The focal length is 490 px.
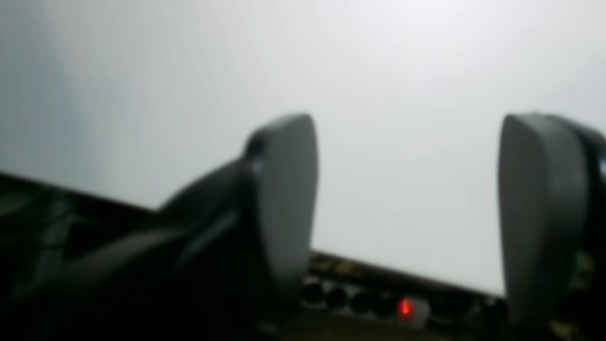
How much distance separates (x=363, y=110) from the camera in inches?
7.47

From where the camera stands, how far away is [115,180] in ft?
0.667

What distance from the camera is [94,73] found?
208 millimetres

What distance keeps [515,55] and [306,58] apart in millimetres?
82

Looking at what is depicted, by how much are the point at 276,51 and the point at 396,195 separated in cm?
7.2

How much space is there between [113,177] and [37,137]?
0.032 m

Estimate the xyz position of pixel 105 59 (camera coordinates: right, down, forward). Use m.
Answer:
(-0.072, -0.042, 0.208)

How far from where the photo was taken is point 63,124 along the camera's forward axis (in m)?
0.208

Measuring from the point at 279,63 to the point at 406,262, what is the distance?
0.298 ft

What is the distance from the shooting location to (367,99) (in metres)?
0.190

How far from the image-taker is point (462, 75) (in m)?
0.185

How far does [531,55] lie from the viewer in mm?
181

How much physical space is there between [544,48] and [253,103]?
0.382ft

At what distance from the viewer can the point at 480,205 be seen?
180 millimetres

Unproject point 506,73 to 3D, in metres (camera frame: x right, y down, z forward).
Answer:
(0.080, -0.038, 0.182)

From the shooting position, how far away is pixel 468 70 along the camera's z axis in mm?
185

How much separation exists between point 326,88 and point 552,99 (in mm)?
89

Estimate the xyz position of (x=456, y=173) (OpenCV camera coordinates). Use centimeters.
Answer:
(5.9, 0.1, 18.2)
